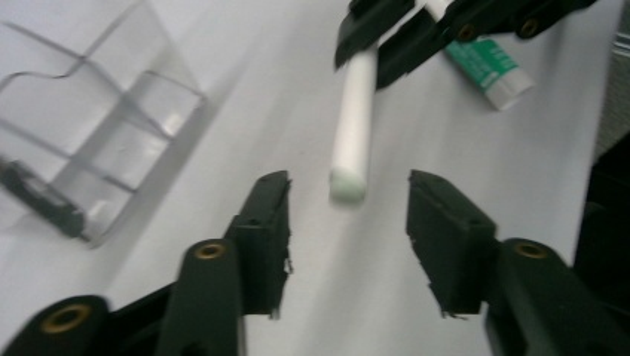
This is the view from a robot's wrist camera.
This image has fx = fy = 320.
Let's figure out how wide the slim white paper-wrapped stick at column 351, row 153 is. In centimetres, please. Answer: 1.1 cm
